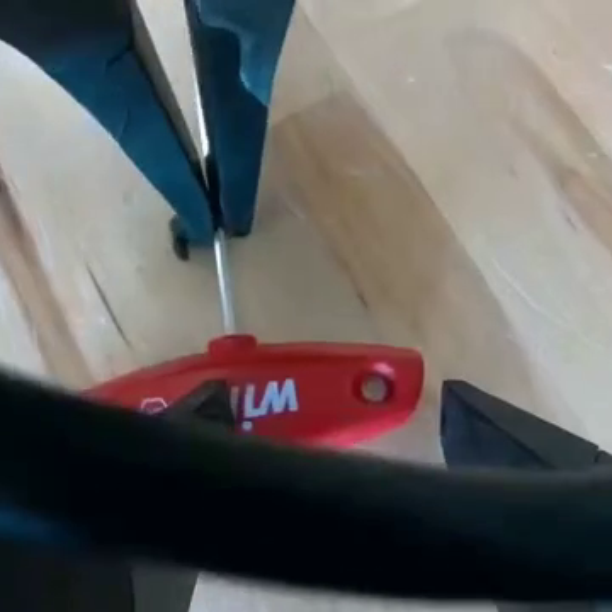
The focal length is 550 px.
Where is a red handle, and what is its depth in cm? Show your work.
Position in the image: (322, 393)
Opposite edges: (117, 377), (417, 401)
Apparent span = √((417 − 117)² + (401 − 377)²) = 301 px
Actual span ≈ 6.2 cm
Distance from the camera = focal length × actual span / apparent span = 550 × 6.2 / 301 = 11.3 cm
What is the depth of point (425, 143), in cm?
13.2
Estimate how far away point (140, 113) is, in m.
0.10
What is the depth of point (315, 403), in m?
0.11
